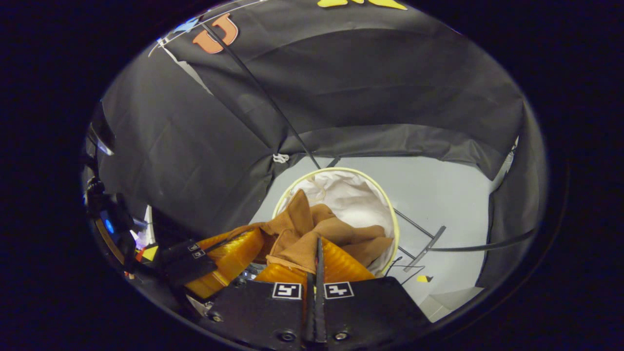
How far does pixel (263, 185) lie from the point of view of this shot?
109.4 cm
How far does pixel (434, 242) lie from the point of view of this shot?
51.3 cm
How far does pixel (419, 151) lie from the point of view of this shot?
81.9 cm
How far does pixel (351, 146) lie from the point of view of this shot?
105.5 cm
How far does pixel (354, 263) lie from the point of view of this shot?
9.7 cm
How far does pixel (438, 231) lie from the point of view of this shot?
53.4 cm
